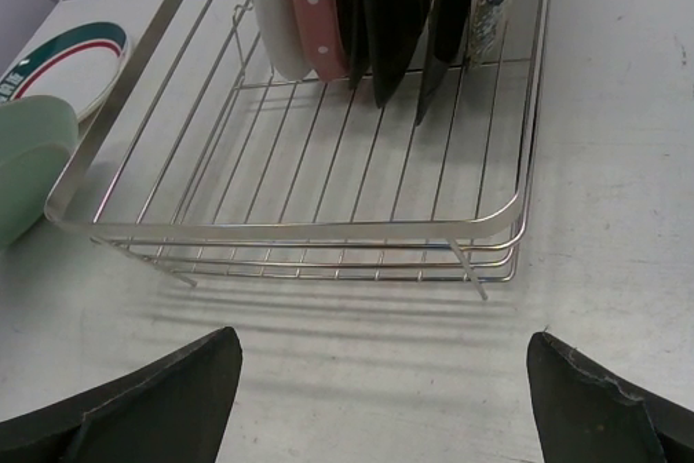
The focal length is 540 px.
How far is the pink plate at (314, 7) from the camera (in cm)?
36.9
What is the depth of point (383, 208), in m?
0.412
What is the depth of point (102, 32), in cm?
65.1
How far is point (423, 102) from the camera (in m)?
0.379
